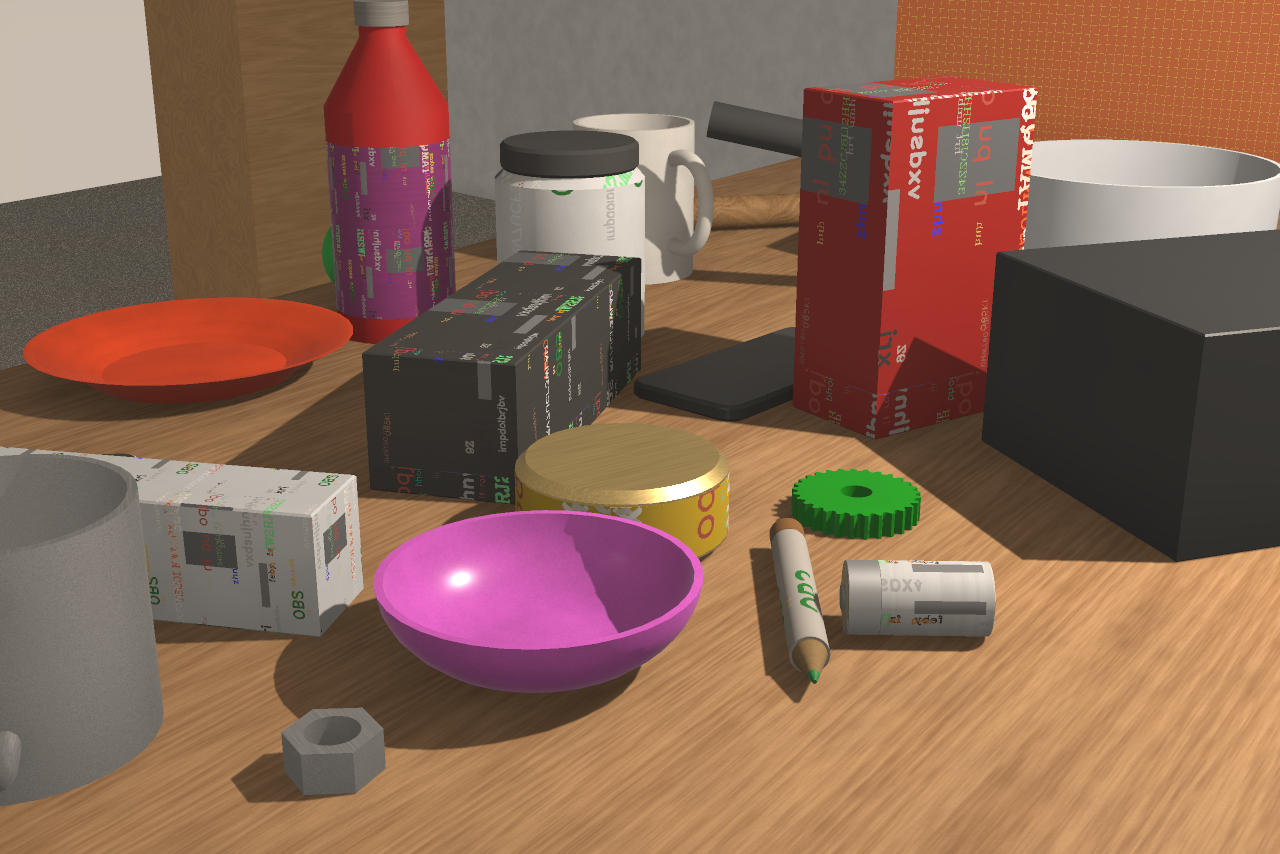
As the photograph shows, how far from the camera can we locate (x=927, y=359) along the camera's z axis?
73.0 centimetres

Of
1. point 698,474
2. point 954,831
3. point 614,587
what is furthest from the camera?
point 698,474

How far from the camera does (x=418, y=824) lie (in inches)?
16.77

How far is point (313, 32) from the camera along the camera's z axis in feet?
10.155

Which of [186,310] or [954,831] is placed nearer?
[954,831]

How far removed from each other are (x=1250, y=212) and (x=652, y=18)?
13.431 ft

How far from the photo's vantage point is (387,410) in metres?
0.648

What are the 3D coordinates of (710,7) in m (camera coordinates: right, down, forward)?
(0.211, -1.257, 4.582)

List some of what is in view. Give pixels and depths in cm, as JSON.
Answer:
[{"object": "bowl", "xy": [538, 598], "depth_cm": 54.9}, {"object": "box", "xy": [905, 245], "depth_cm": 70.0}]

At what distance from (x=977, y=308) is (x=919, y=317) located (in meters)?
0.039

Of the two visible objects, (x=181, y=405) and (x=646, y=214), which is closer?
(x=181, y=405)

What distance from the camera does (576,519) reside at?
559 mm

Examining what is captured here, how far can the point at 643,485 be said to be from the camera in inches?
22.59

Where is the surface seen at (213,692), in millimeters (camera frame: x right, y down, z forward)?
(-138, 86, 496)

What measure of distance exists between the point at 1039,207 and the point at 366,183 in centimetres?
37.7

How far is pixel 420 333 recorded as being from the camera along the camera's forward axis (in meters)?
0.669

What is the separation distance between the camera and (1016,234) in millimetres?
742

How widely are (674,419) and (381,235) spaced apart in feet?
0.714
